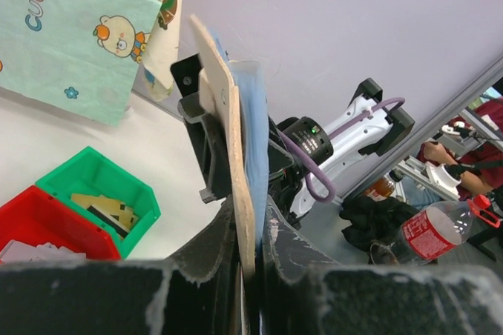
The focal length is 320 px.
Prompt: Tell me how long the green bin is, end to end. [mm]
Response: About 181 millimeters.

